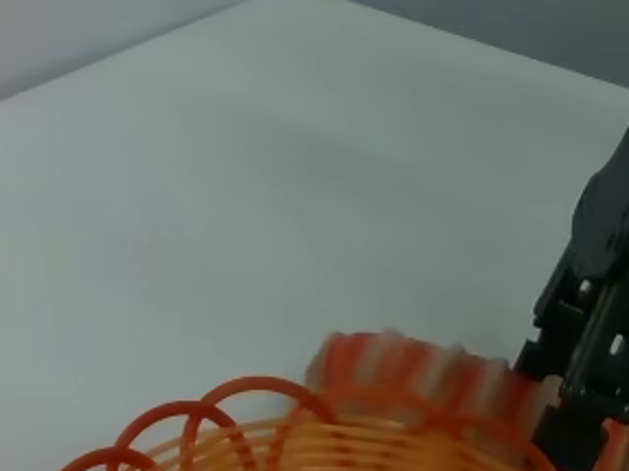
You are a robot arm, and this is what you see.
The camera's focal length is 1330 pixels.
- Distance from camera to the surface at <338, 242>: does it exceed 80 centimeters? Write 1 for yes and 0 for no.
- 0
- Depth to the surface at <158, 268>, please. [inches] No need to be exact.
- Around 19 inches
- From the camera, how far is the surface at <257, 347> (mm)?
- Around 456 millimeters
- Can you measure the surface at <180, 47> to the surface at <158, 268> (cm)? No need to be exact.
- Around 24 centimeters
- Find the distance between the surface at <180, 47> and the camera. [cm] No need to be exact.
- Around 71 centimeters
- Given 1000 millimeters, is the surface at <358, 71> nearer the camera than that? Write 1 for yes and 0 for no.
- 1
